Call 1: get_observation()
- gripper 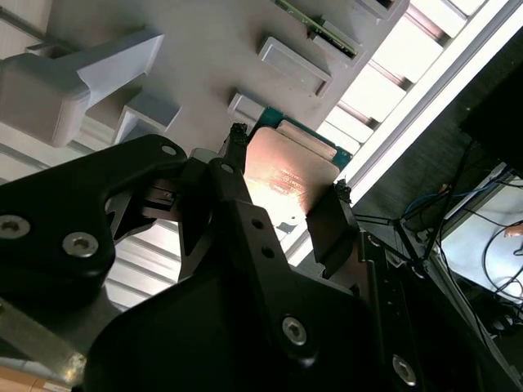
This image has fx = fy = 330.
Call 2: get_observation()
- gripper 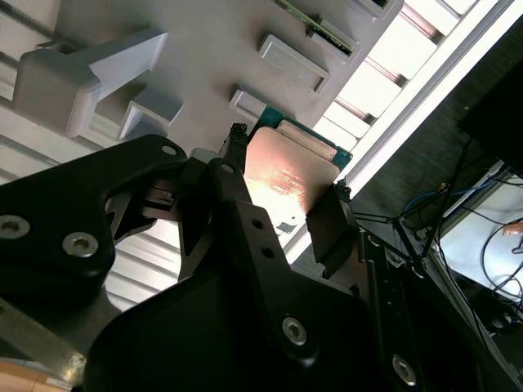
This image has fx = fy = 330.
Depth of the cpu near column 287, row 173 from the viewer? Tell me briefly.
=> Somewhere near 14.7 centimeters.
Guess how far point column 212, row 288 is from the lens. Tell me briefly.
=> Point column 212, row 288 sits about 7.2 centimeters away.
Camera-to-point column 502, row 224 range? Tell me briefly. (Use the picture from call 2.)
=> Roughly 123.1 centimeters.
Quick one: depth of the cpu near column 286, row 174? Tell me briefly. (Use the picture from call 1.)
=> That's 14.8 centimeters.
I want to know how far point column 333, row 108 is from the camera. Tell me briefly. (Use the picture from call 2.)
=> The camera is 28.5 centimeters from point column 333, row 108.
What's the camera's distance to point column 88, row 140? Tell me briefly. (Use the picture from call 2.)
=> Approximately 30.8 centimeters.
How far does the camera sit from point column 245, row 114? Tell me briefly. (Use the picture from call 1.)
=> Point column 245, row 114 sits about 26.1 centimeters away.
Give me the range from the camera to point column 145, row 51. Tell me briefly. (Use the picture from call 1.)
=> Somewhere near 22.6 centimeters.
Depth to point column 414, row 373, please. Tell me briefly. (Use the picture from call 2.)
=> Roughly 6.7 centimeters from the viewpoint.
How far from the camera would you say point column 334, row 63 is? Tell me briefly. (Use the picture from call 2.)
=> Roughly 25.7 centimeters from the viewpoint.
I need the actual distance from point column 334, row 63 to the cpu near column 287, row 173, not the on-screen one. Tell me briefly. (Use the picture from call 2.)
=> Around 15.2 centimeters, point to point.
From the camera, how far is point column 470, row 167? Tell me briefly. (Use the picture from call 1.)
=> 122.7 centimeters, roughly.
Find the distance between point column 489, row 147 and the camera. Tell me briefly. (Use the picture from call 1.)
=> 99.7 centimeters.
